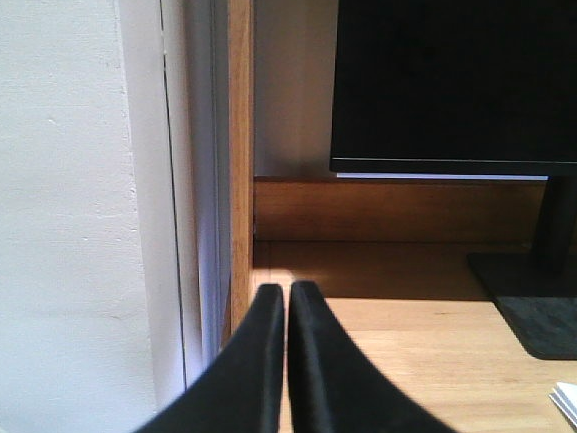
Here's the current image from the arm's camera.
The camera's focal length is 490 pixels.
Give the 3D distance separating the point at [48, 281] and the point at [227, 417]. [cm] 37.2 cm.
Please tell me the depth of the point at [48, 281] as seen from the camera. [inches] 15.4 in.
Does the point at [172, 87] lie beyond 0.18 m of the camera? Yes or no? Yes.
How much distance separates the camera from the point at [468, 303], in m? 0.528 m.
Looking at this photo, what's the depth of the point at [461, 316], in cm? 50.6 cm.
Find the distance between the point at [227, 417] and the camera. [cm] 6.7 cm.
